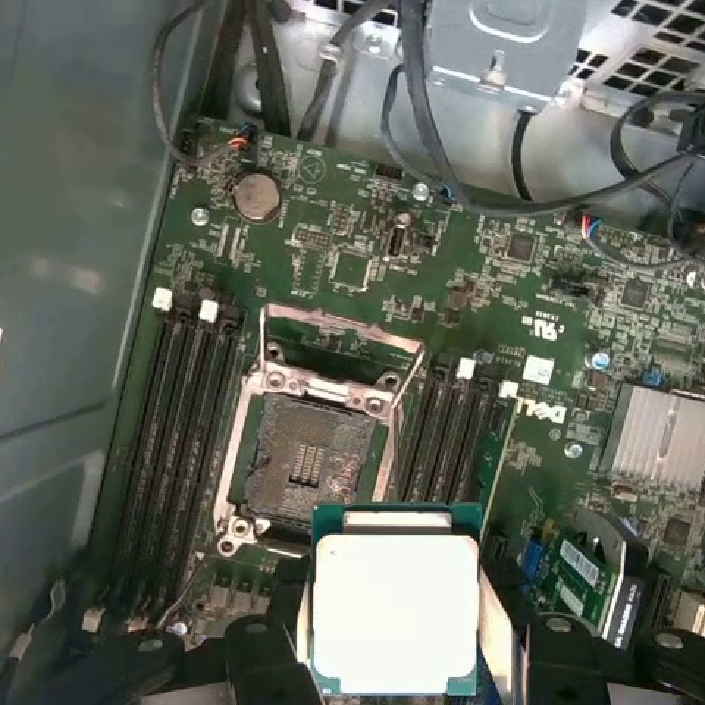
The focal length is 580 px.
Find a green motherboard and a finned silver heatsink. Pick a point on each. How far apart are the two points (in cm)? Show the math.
Green motherboard: at (576, 334), depth ~ 27.6 cm
Finned silver heatsink: at (661, 432), depth ~ 26.9 cm
Offset in the image plane ~ 5.9 cm
Depth offset = 27.6 - 26.9 = 0.7 cm
Distance = sqrt(offset in the image plane**2 + depth offset**2) = sqrt(5.9**2 + 0.7**2) = 5.9 cm
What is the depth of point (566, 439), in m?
0.28
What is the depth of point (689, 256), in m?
0.26
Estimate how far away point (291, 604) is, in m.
0.12
